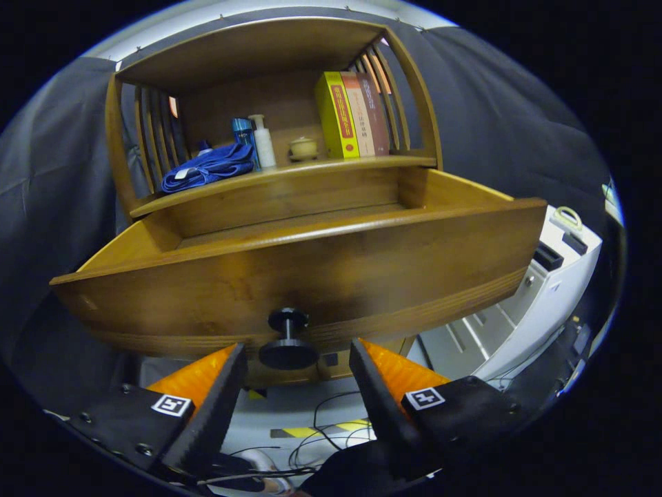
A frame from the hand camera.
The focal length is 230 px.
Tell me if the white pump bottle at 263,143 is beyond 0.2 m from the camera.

yep

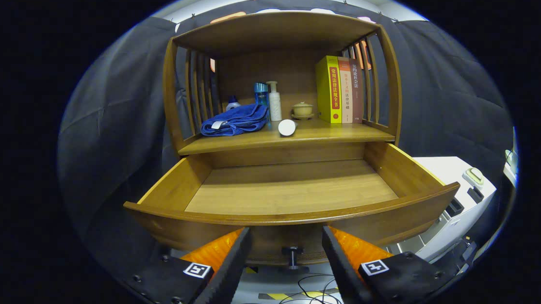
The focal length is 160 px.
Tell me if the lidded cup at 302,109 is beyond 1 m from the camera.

nope

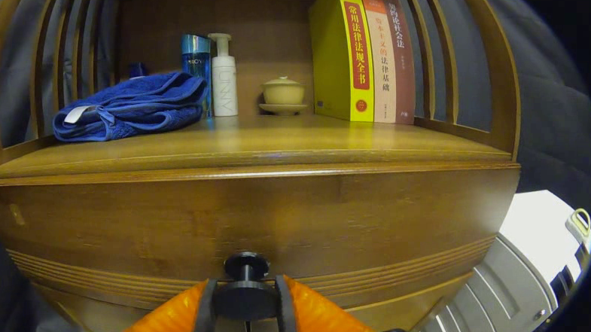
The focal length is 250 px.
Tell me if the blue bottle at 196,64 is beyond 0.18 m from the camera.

yep

